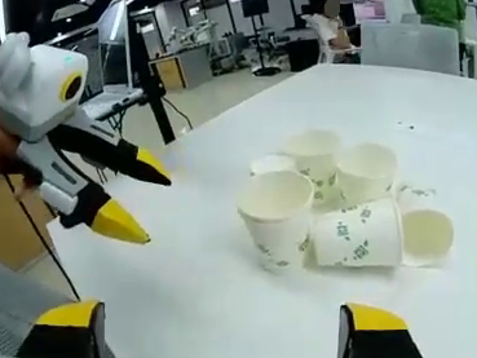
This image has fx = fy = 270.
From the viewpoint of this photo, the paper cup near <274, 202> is 25 cm away.
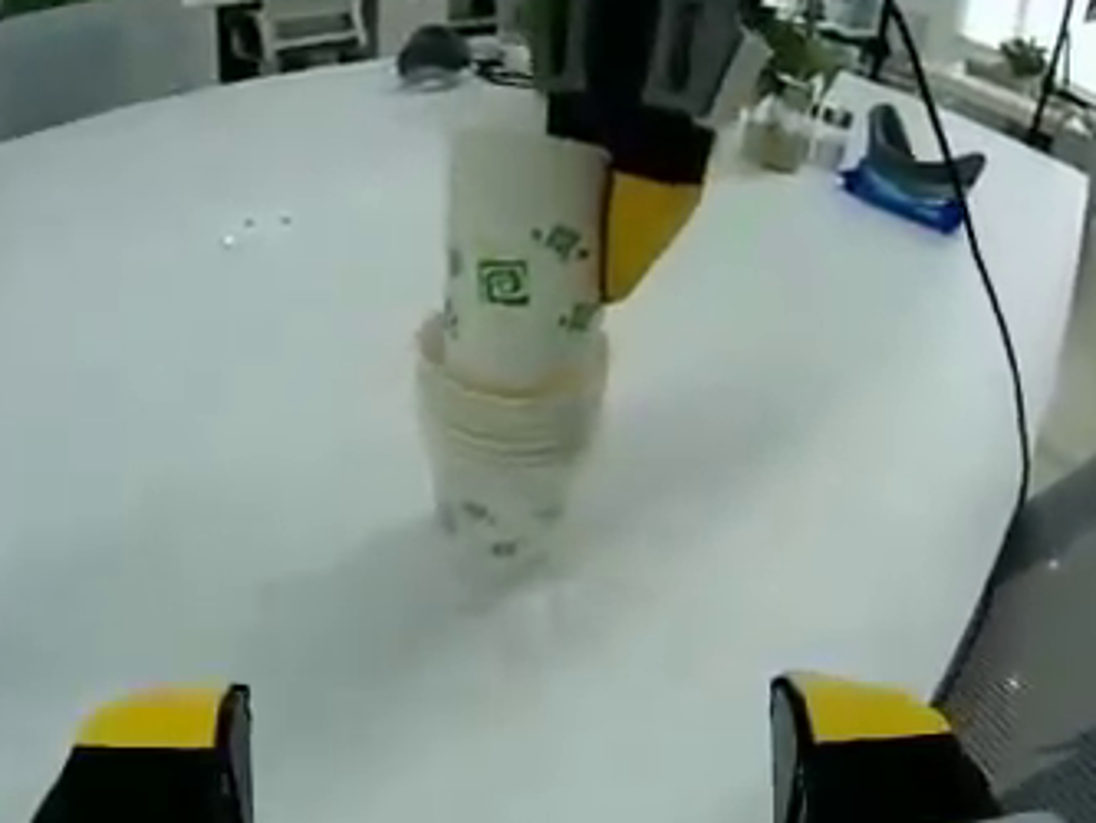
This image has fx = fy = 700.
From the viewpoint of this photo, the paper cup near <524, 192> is 22 cm away.
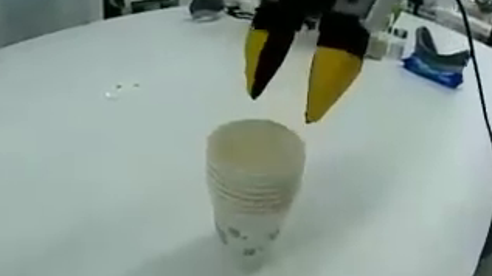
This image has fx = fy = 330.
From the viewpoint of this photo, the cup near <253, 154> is 25 cm away.
